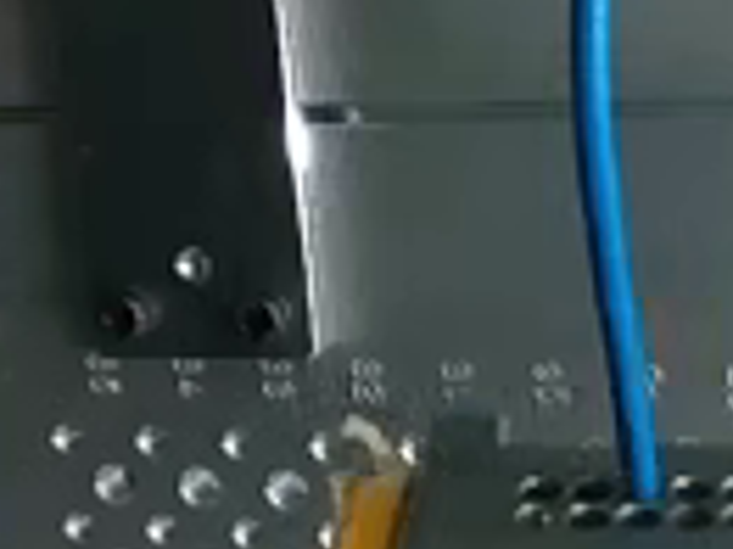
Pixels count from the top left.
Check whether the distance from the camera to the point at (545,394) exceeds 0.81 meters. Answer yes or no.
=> no
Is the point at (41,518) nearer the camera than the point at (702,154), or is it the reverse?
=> point at (702,154)
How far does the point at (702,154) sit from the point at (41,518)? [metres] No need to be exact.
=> 0.17
